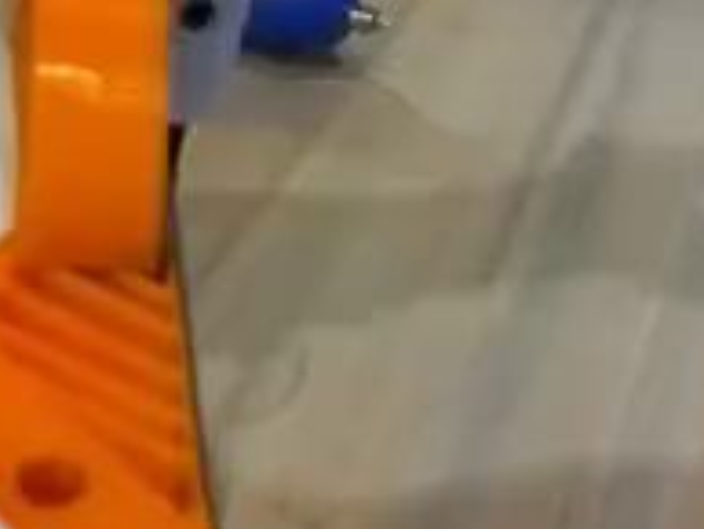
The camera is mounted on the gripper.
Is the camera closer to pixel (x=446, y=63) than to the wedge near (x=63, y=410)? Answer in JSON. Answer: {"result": false}
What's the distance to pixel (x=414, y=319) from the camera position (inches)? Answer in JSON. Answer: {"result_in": 18.4}
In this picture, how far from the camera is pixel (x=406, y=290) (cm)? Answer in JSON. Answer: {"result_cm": 48.1}
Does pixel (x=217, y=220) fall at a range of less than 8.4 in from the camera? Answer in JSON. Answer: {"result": false}
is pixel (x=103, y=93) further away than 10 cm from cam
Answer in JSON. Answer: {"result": true}
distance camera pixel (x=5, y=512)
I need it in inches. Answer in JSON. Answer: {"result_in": 5.4}
